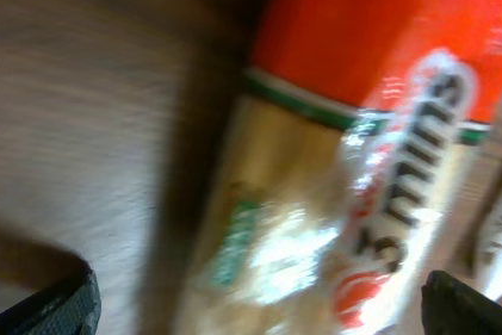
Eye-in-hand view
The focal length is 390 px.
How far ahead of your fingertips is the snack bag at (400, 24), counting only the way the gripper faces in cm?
1.0 cm
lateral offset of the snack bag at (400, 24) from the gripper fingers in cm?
2.9 cm to the right
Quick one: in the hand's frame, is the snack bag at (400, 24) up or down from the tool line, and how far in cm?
6.1 cm up
